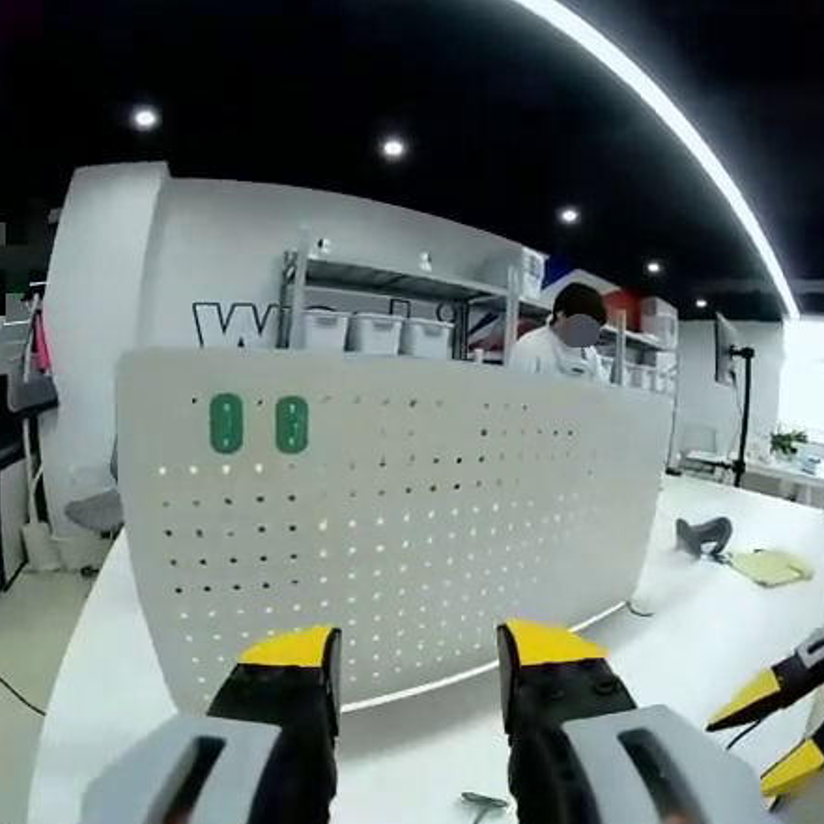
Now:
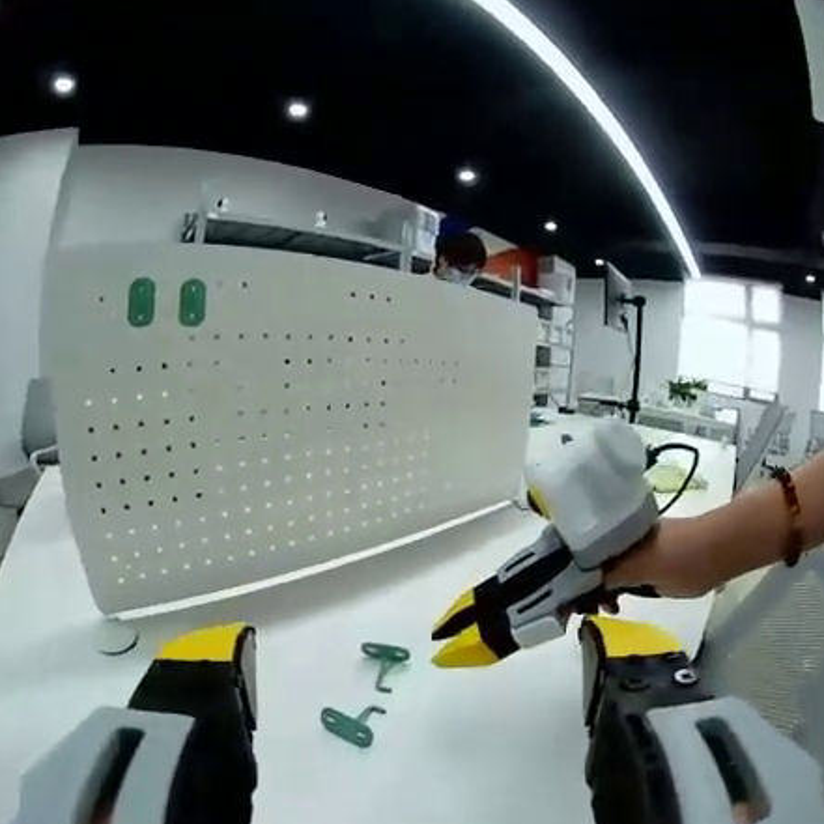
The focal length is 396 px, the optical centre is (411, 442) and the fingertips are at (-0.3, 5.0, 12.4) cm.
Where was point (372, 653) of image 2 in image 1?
[471, 799]
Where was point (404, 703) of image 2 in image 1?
out of view
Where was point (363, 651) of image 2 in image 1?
[461, 797]
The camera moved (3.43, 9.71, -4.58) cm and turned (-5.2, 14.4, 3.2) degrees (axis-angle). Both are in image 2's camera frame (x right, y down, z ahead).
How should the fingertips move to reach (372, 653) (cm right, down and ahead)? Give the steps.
Same point in image 1: (471, 799)
Lens distortion: too large to triangulate
Estimated depth ≈ 32.3 cm
Right of the camera ≈ -3.6 cm
Down from the camera ≈ 19.2 cm
From the fingertips = (right, down, depth) - fingertips = (-3.6, 19.2, 32.3) - (-0.3, 5.0, 12.4) = (-3.3, 14.2, 19.9) cm
Between the fingers? no
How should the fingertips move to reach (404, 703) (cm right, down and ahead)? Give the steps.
Same point in image 1: out of view, so can't triangulate
Estimated depth ≈ 27.4 cm
Right of the camera ≈ -0.6 cm
Down from the camera ≈ 21.4 cm
From the fingertips = (right, down, depth) - fingertips = (-0.6, 21.4, 27.4) - (-0.3, 5.0, 12.4) = (-0.3, 16.4, 15.0) cm
Between the fingers? no
